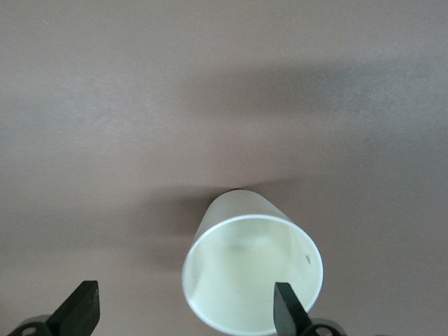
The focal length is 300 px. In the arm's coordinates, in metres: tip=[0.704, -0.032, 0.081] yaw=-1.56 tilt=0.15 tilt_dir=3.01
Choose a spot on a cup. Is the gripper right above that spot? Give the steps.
Cup: at (249, 248)
Spot straight below the gripper: (186, 298)
Gap right in the image ≈ 0.045 m
Gap up in the image ≈ -0.007 m (measured in the arm's xy plane; from this camera angle, the point appears above the landing spot)
Image right, in the arm's axes = (cos(yaw), sin(yaw)) = (cos(-1.56), sin(-1.56)) = (0.011, -1.000)
Image up, in the arm's axes = (-sin(yaw), cos(yaw)) = (1.000, 0.011)
Move = gap right × image right + gap up × image up = 0.045 × (0.011, -1.000) + (-0.007) × (1.000, 0.011) = (-0.007, -0.045) m
New position = tip + move = (0.704, -0.032) + (-0.007, -0.045) = (0.697, -0.077) m
Distance to move = √((-0.007)² + (-0.045)²) = 0.046 m
Lined up (within 0.02 m)? 0.046 ≥ 0.02, so no
